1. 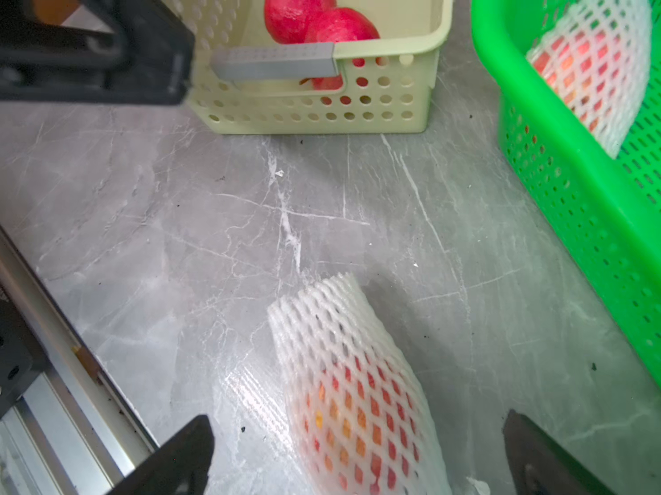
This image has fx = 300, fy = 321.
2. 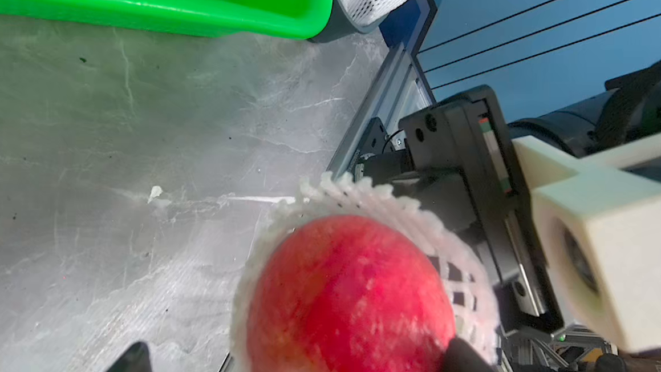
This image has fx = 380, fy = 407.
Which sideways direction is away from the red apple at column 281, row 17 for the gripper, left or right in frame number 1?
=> right
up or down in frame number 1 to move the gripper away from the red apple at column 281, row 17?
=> down
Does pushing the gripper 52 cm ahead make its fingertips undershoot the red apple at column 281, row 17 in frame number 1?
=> no
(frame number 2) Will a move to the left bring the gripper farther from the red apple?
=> yes
